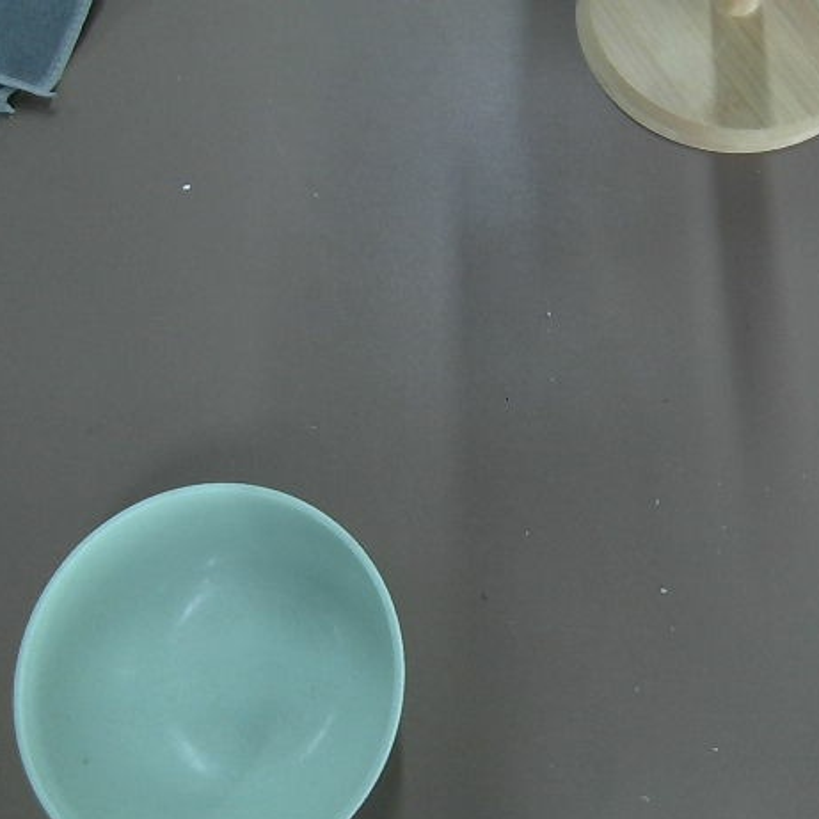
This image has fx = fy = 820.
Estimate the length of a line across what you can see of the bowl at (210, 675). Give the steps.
Actual span ~ 13.4 cm
Edges: (16, 667), (402, 667)
Span in pixels = 402 - 16 = 386 px
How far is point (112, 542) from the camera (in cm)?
30.0
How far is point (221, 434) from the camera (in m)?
0.362
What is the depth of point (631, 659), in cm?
33.7
